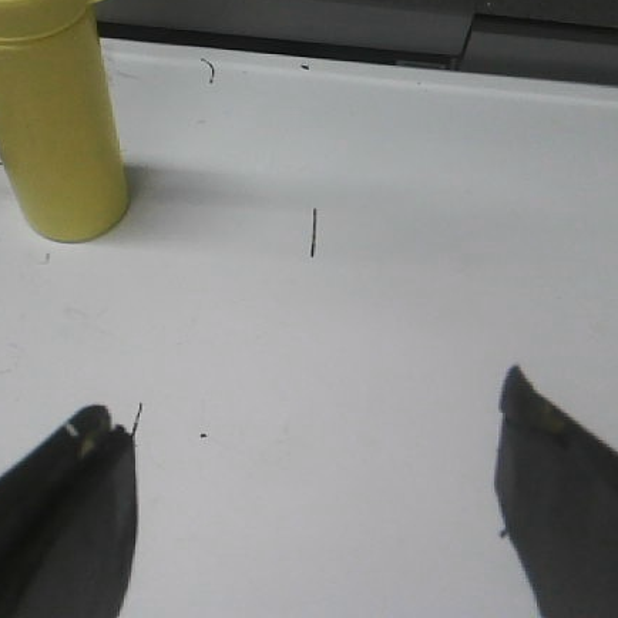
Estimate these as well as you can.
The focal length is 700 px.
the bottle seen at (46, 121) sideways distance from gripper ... 12.3 centimetres to the left
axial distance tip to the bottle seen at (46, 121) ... 23.5 centimetres
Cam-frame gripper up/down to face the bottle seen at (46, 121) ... up
